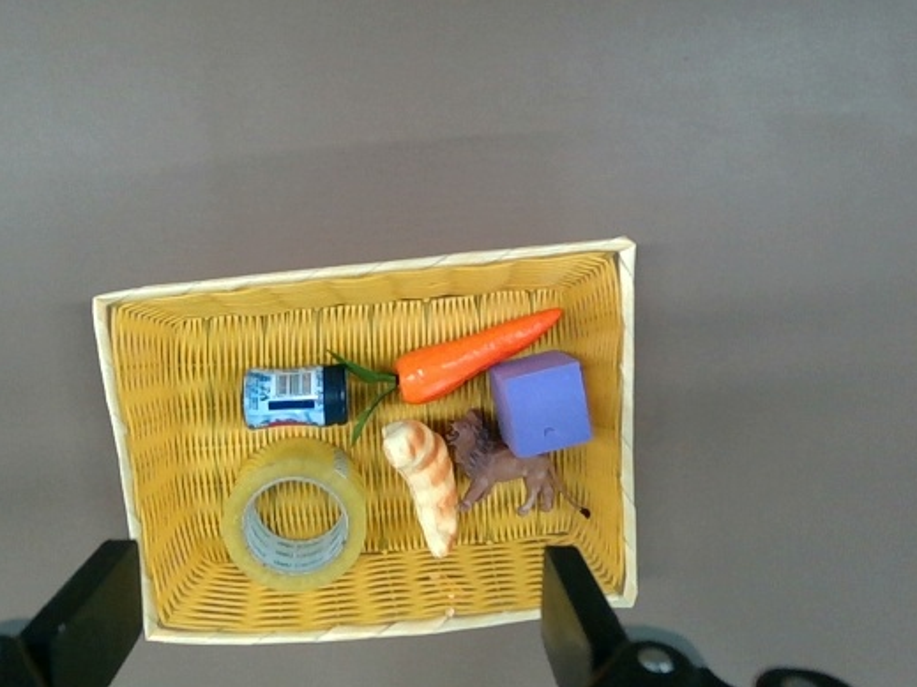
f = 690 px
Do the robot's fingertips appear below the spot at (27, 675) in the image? No.
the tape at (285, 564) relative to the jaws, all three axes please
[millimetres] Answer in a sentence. The TCP reaches the tape at (285, 564) after a tool-frame translation of 71 millimeters left, 184 millimeters down and 361 millimeters forward.
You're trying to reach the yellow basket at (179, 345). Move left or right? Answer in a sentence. The lateral correction needed for the yellow basket at (179, 345) is to the left.
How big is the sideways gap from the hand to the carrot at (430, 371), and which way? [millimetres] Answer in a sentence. The horizontal offset in the image from the tool tip to the carrot at (430, 371) is 43 millimeters right.
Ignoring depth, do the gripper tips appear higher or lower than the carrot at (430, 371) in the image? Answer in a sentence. In the image, the gripper tips appear lower than the carrot at (430, 371).
